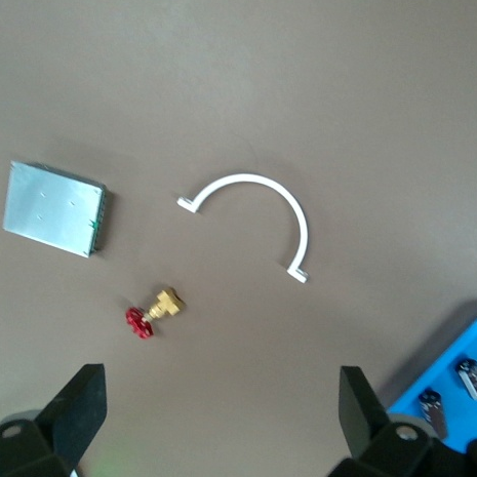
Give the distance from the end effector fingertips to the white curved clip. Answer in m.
About 0.380 meters
